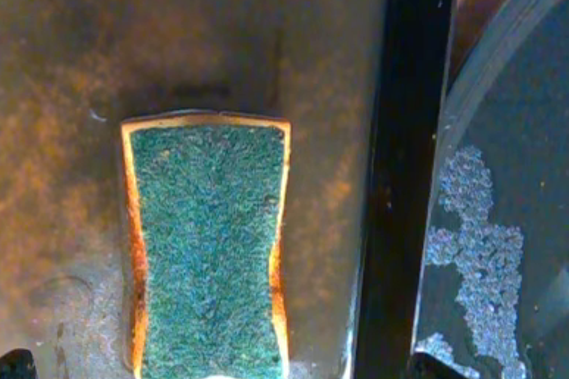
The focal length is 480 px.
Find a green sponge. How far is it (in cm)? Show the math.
Location: (205, 160)
Edge pixels: (205, 114), (216, 374)
Apparent span = √((216 - 205)² + (374 - 114)²) = 260 px
Physical span ≈ 8.5 cm
Distance from the camera = focal length × physical span / apparent span = 480 × 8.5 / 260 = 15.7 cm
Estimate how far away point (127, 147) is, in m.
0.144
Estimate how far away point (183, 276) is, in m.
0.151
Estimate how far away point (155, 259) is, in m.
0.149
